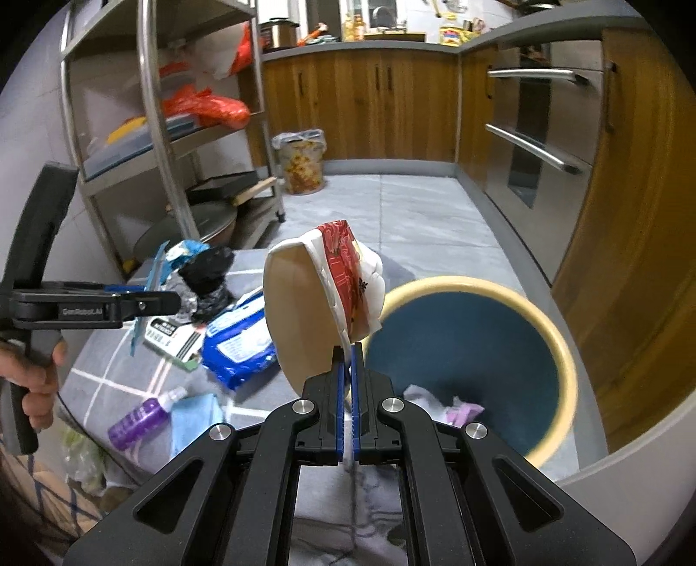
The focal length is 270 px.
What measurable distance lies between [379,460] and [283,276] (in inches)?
2.96

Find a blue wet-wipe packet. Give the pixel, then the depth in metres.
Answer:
[239,344], 0.285 metres

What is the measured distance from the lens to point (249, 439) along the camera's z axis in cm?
7.0

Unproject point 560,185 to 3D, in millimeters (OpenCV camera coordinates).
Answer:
(492, -237, 440)

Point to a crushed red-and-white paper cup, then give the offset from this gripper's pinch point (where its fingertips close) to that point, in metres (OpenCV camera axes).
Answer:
(331, 296), offset (-0.008, -0.033, -0.029)

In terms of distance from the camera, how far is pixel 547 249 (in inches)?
21.07

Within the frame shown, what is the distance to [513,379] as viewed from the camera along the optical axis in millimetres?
317

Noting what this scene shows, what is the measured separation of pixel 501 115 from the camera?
0.672 meters

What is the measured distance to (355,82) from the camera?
1.087 m

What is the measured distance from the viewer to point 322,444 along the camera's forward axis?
0.219 feet

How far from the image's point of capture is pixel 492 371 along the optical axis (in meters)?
0.359

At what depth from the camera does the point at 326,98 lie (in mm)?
1160

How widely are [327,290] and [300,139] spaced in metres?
1.203

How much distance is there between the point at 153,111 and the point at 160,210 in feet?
1.923

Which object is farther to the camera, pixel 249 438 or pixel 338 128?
pixel 338 128

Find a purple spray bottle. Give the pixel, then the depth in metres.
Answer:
(139, 418), 0.199 metres

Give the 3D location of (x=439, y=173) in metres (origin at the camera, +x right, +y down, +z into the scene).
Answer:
(0.527, -0.662, 1.390)

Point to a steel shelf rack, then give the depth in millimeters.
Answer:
(161, 131), 334 millimeters

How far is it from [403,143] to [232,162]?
92.9 cm

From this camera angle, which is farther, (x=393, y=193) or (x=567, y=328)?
(x=393, y=193)
